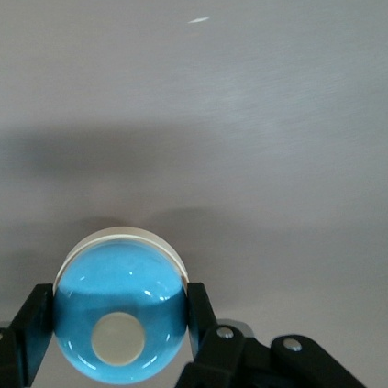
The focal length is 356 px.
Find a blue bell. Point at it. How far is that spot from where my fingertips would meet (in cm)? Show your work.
Where the fingertips would meet: pixel (119, 298), depth: about 16.4 cm
Blue bell: pixel (120, 318), depth: about 12.9 cm
Ahead = object depth - fingertip depth = 12.9 - 16.4 = -3.5 cm
Right of the fingertips: about 0.3 cm
Down from the fingertips: about -0.5 cm
Total distance = sqrt(ahead^2 + right^2 + down^2) = sqrt((-3.5)^2 + 0.3^2 + (-0.5)^2) = 3.5 cm
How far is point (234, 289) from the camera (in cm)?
20.4
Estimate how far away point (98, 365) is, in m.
0.13
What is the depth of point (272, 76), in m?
0.19
